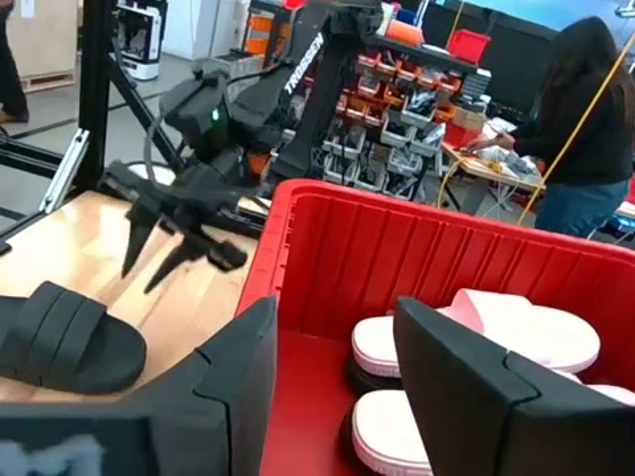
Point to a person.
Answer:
[603,148]

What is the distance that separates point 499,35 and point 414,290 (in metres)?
4.389

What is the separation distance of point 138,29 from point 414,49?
411.5 cm

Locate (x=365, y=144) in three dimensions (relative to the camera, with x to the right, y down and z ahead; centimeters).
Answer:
(25.2, -49.4, 229.1)

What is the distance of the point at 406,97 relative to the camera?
219.3 centimetres

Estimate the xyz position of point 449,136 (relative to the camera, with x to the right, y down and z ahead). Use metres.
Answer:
(0.757, -0.585, 2.519)

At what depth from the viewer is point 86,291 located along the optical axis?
51.2 centimetres

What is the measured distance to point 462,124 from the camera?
2496 mm

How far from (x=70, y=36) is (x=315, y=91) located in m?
4.116

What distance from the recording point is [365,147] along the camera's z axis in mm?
2301

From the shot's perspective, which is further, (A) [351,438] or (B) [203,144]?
(B) [203,144]

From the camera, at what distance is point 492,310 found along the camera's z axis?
47.4cm

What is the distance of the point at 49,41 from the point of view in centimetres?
357.2

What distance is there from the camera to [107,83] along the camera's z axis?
65.2cm

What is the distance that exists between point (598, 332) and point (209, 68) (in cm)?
57.4

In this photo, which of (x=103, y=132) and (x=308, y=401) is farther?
(x=103, y=132)

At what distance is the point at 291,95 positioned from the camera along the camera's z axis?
564 mm
